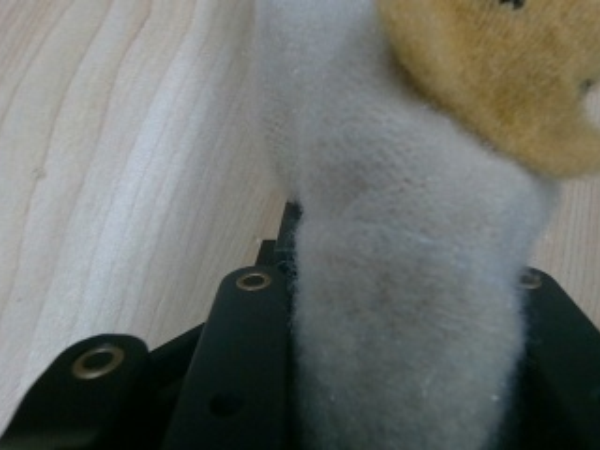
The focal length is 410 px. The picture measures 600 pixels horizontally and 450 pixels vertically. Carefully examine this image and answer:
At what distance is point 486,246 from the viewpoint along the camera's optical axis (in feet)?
0.206

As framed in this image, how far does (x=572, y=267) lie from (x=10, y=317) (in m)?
0.190

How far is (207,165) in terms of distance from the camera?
0.145m

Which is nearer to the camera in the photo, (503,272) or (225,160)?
(503,272)

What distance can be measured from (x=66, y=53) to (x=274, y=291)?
13.3cm

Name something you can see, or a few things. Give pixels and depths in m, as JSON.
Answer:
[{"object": "plush toy", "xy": [409, 282], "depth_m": 0.062}]

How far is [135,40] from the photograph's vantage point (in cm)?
15.7

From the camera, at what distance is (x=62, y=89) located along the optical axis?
15.1 cm

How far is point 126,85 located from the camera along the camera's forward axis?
152 millimetres

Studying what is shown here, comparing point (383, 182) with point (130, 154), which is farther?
point (130, 154)

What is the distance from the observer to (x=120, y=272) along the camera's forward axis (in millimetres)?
135

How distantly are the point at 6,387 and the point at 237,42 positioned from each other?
5.36 inches

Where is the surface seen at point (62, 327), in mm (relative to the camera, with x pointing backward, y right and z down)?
(-131, -72, 31)

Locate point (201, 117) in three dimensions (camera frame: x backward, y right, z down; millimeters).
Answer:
(-150, -35, -39)

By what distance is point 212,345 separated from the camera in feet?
0.209

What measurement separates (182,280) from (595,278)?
0.148m

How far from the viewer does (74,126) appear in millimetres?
147
